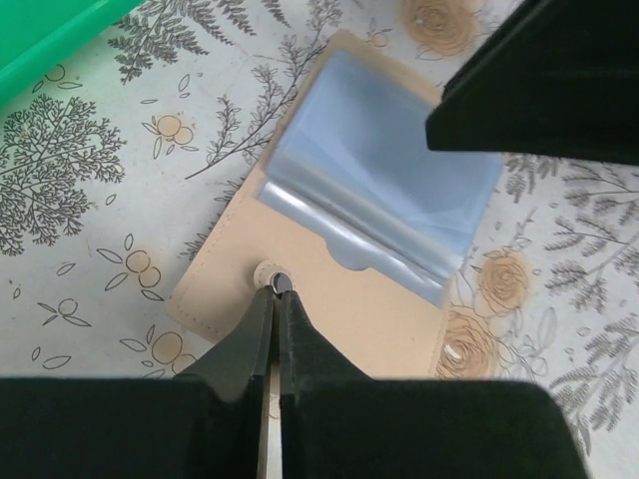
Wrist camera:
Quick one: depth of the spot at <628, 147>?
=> 4.7 in
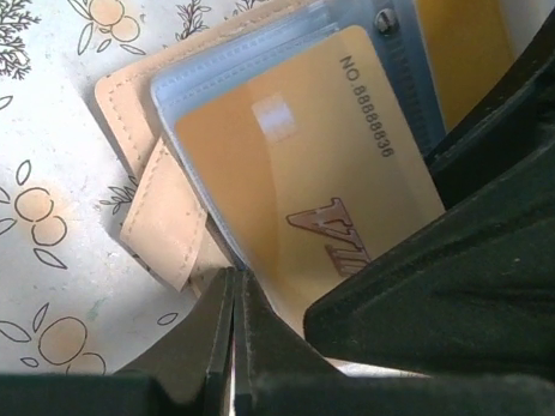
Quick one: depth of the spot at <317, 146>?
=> 5.2 in
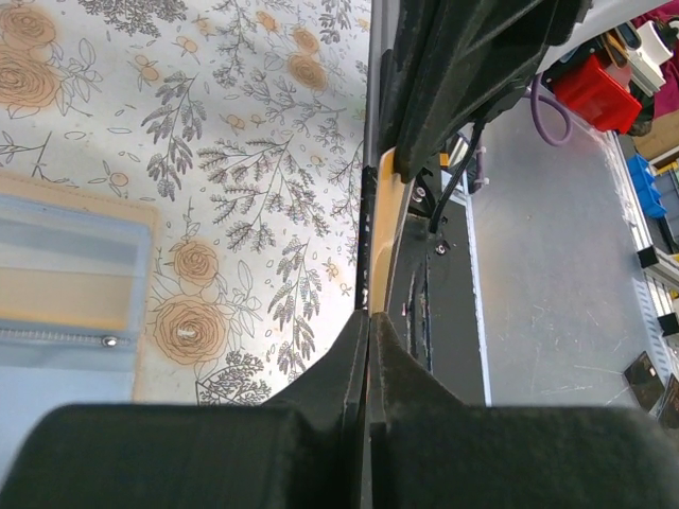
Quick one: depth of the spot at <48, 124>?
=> 10.6 in
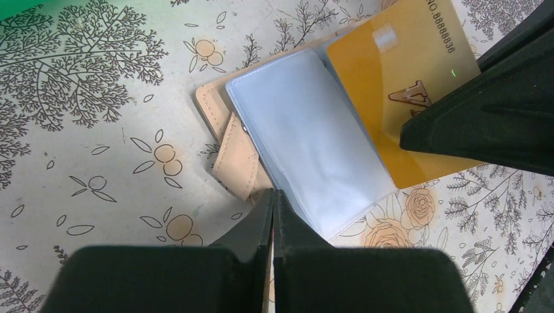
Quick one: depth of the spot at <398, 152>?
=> 5.7 in
